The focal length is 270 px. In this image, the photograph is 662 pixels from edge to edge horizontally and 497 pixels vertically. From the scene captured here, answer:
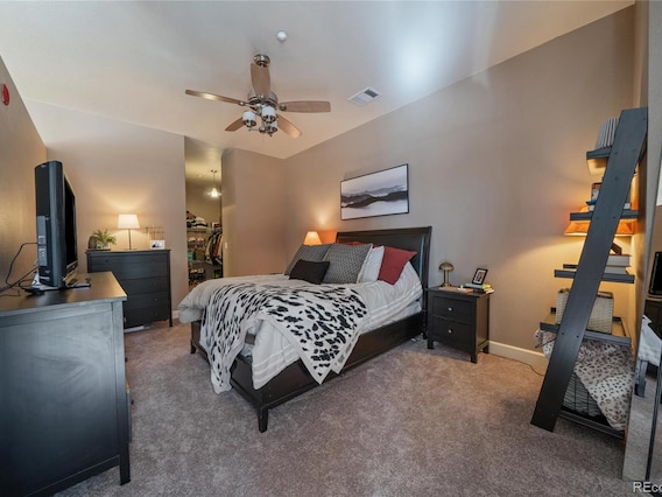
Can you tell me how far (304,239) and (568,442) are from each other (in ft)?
13.3

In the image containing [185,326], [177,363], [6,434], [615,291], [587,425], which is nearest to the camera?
[6,434]

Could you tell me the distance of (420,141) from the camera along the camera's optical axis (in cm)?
331

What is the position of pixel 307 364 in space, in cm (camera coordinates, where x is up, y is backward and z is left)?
(-78, -182, 16)

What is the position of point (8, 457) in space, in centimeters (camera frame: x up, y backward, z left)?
(-83, -109, 127)

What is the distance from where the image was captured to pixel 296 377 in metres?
1.88

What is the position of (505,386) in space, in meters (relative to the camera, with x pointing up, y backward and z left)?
(-1.09, -2.10, -1.37)

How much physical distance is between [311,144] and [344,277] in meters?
2.86

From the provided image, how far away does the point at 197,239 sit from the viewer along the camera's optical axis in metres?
8.29

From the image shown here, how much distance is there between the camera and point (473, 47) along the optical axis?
7.87 ft

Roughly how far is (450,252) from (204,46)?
313 cm

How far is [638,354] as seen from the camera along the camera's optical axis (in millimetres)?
1300

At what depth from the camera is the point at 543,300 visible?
7.93ft

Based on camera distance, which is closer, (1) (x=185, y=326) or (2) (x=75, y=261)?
(2) (x=75, y=261)

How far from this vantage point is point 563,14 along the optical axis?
2036 mm

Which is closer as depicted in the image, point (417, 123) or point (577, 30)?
point (577, 30)

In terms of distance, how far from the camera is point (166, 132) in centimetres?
430

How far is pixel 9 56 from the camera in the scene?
8.29 ft

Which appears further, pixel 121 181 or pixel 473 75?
pixel 121 181

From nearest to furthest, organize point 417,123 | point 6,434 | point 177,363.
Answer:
point 6,434, point 177,363, point 417,123

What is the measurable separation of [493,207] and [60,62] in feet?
14.6

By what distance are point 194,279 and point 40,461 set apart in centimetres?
726

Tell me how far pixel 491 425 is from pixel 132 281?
164 inches
